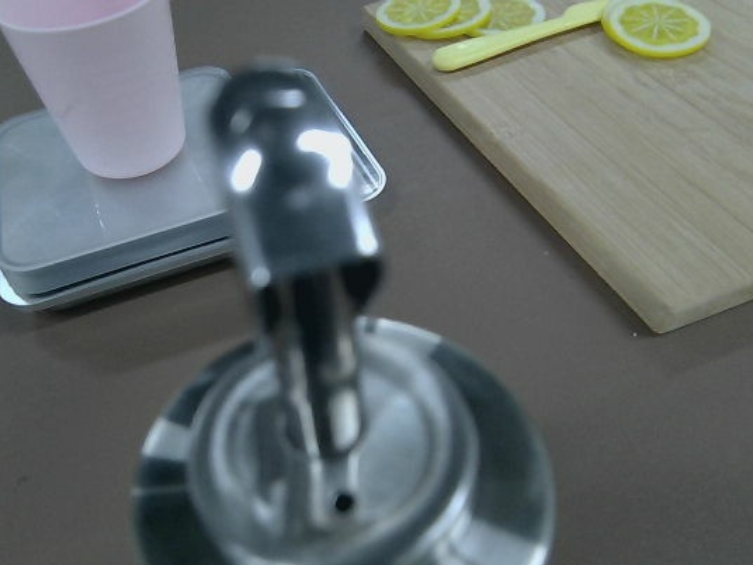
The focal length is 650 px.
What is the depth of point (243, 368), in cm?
11.8
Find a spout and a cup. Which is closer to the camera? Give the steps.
Spout: pixel (308, 249), depth ≈ 7.6 cm
Cup: pixel (99, 63), depth ≈ 27.3 cm
Compare the depths: 7.6 < 27.3
Closer to the camera: spout
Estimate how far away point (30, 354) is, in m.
0.32
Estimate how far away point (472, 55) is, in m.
0.40
